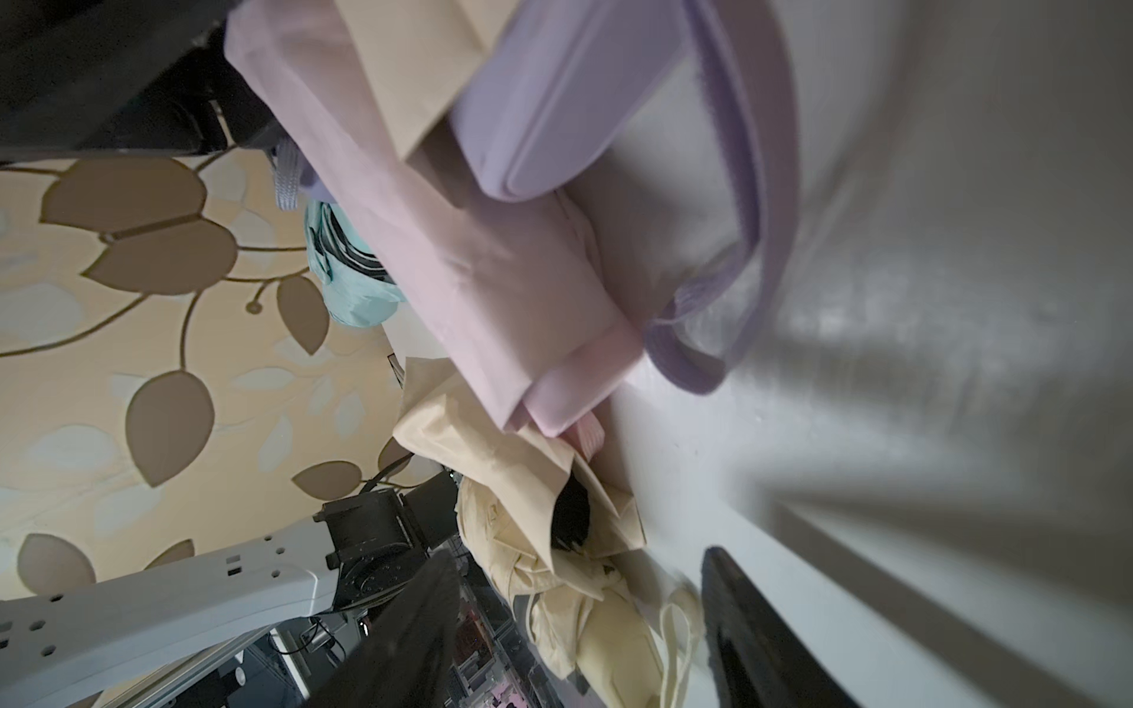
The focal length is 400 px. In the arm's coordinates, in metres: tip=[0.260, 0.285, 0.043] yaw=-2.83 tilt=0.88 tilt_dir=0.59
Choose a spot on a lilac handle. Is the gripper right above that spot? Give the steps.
Lilac handle: pixel (694, 370)
Where the gripper would land: (677, 478)
Error right in the image ≈ -0.001 m
Error up in the image ≈ 0.040 m
Image right, in the arm's axes = (cos(yaw), sin(yaw)) = (cos(-2.83), sin(-2.83)) = (-0.952, -0.307)
Image up, in the arm's axes = (-sin(yaw), cos(yaw)) = (0.307, -0.952)
Move = error right × image right + error up × image up = -0.001 × (-0.952, -0.307) + 0.040 × (0.307, -0.952) = (0.013, -0.038) m
New position = tip + move = (0.260, 0.285) + (0.013, -0.038) = (0.273, 0.247) m
Distance to move = √(0.013² + (-0.038)²) = 0.040 m
Lined up (within 0.02 m)? 0.040 ≥ 0.02, so no
